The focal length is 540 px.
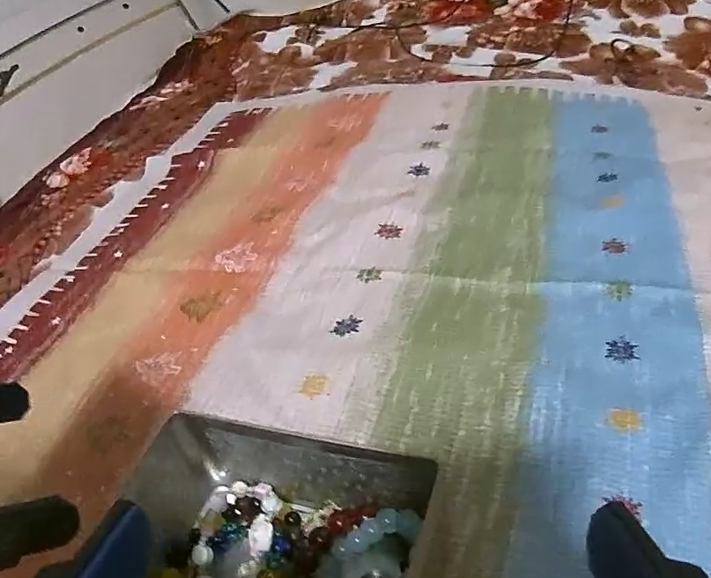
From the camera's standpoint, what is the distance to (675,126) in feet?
1.809

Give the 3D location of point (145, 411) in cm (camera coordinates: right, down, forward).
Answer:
(-14.7, 8.2, 35.0)

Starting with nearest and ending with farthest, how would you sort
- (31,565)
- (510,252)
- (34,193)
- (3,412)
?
1. (3,412)
2. (31,565)
3. (510,252)
4. (34,193)

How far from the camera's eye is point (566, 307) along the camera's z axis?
0.360m

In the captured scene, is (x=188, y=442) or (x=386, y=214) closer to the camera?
(x=188, y=442)

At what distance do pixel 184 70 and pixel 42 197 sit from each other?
46.0 cm

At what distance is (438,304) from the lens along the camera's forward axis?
1.276 feet

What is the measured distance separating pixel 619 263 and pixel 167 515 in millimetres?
358

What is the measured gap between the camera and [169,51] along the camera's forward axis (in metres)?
1.156

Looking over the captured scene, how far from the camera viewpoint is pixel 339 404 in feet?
1.091

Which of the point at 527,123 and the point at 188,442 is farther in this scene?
the point at 527,123

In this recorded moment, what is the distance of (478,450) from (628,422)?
9.0cm

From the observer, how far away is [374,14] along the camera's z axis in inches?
40.45

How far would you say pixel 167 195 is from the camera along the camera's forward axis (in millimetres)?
640

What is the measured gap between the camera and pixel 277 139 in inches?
27.47

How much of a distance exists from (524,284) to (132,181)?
0.556 metres

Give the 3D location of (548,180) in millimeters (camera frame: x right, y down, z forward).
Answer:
(186, -110, 498)
